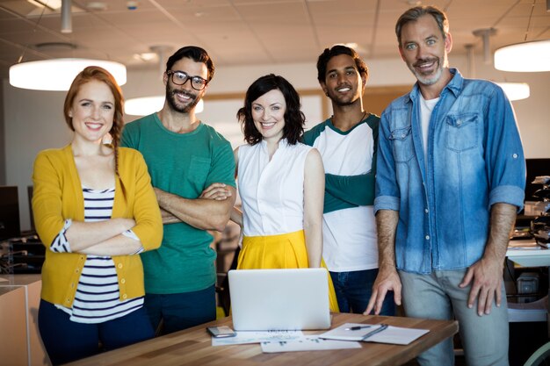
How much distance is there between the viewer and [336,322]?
2223mm

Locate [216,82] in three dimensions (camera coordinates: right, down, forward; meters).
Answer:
(-0.97, -1.68, 10.62)

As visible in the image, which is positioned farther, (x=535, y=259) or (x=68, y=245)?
(x=535, y=259)

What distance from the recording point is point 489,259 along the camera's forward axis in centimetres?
228

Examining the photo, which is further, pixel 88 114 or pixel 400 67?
pixel 400 67

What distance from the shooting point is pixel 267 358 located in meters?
1.85

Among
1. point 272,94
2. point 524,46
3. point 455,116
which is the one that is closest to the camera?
point 455,116

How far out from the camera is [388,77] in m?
10.2

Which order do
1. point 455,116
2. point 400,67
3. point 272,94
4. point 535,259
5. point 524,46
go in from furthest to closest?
point 400,67
point 524,46
point 535,259
point 272,94
point 455,116

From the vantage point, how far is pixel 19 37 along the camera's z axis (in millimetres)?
7676

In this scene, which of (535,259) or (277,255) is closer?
(277,255)

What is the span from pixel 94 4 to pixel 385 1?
294cm

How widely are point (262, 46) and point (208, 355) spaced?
7.38 m

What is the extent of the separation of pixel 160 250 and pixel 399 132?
1110mm

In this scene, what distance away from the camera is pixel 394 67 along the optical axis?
33.5 ft

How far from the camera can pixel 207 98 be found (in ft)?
35.0

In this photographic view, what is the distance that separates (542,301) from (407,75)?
21.8ft

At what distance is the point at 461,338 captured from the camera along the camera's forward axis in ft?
7.97

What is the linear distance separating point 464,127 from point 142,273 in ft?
4.31

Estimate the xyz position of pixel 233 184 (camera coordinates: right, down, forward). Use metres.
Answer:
(-0.19, 0.01, 2.85)

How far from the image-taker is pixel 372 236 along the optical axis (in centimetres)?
298

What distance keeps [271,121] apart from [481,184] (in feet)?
3.11

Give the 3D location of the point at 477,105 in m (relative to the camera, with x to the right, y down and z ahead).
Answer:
(0.75, -0.29, 2.37)
